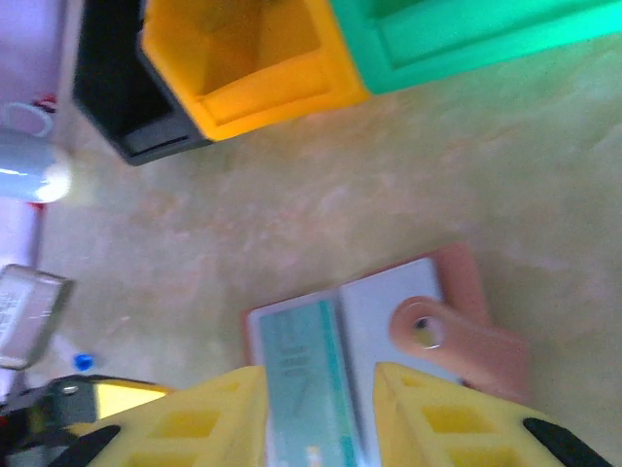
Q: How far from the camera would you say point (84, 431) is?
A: 14.7 cm.
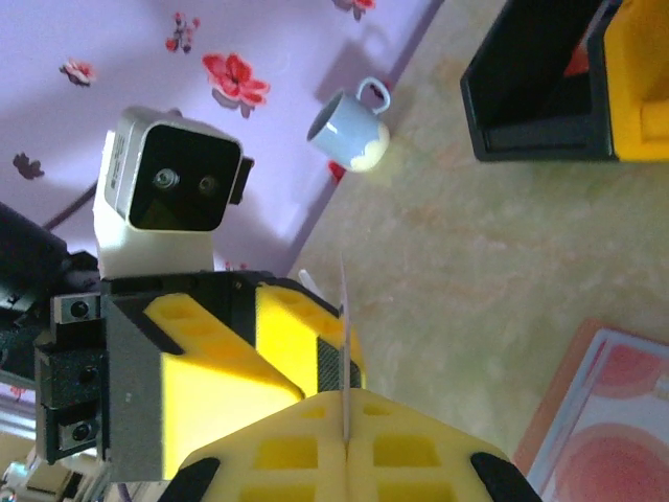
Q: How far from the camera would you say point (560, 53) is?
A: 33.3 cm.
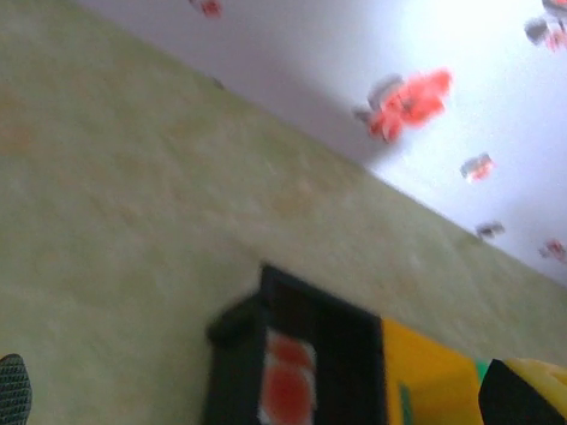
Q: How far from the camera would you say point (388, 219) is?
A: 63.5 cm.
